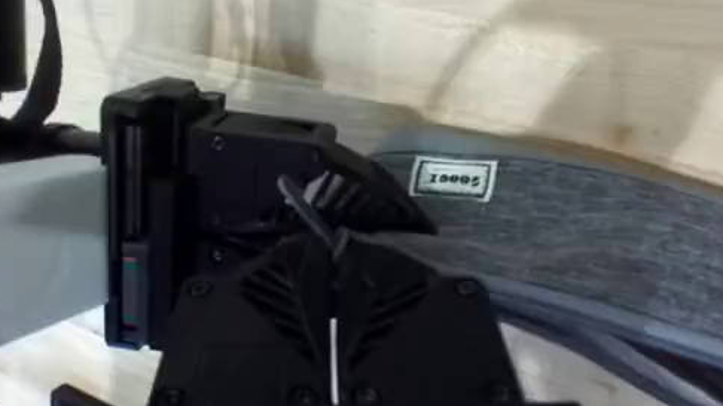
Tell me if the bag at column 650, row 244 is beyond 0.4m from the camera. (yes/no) no
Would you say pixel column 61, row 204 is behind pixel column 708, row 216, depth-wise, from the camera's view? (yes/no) no
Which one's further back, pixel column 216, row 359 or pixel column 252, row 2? pixel column 252, row 2
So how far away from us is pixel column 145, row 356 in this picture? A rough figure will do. about 0.40m
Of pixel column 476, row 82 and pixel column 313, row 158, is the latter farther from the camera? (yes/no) no
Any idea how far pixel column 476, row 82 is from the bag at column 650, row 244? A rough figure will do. about 0.12m
